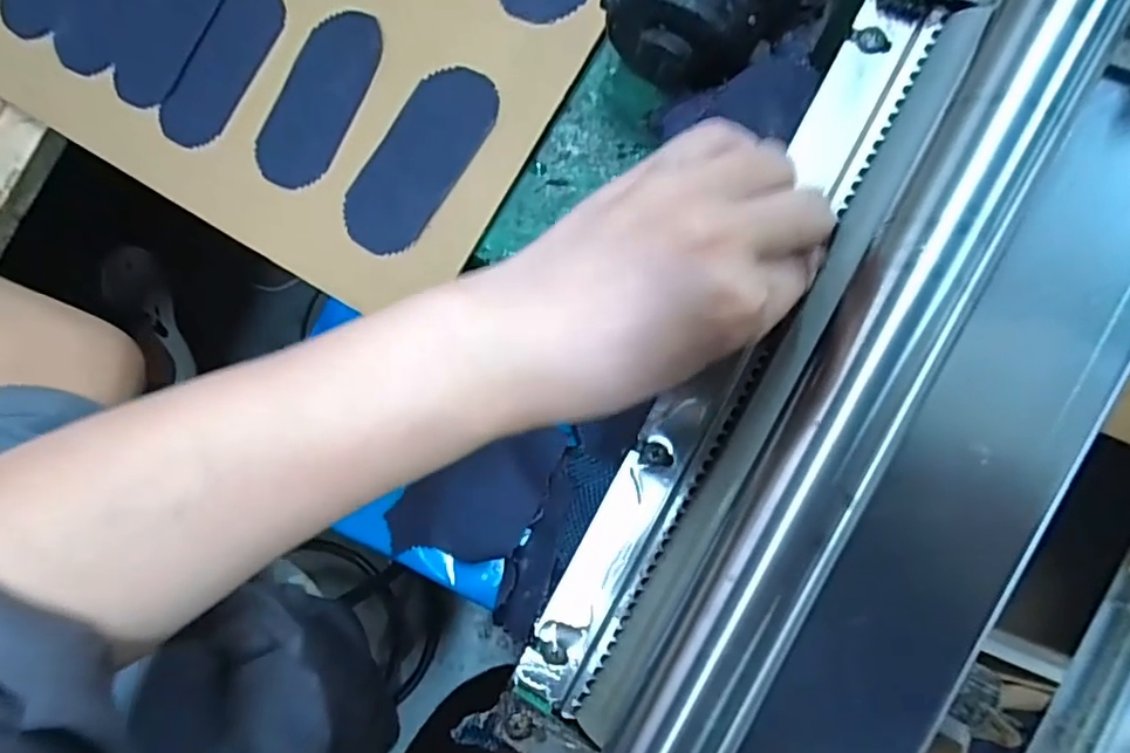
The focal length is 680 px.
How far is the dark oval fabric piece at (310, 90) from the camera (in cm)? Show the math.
Opposite edges: (362, 12), (277, 185)
Actual size ~ 13.6 cm
Size in pixels = sqrt((362 - 277)**2 + (185 - 12)**2) = 193 px
Distance from the camera = focal length * actual size / size in pixels = 680 * 13.6 / 193 = 47.9 cm
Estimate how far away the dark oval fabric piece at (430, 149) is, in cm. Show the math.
Opposite edges: (478, 72), (362, 246)
Actual size ~ 13.8 cm
Size in pixels = sqrt((478 - 362)**2 + (246 - 72)**2) = 209 px
Distance from the camera = focal length * actual size / size in pixels = 680 * 13.8 / 209 = 44.9 cm
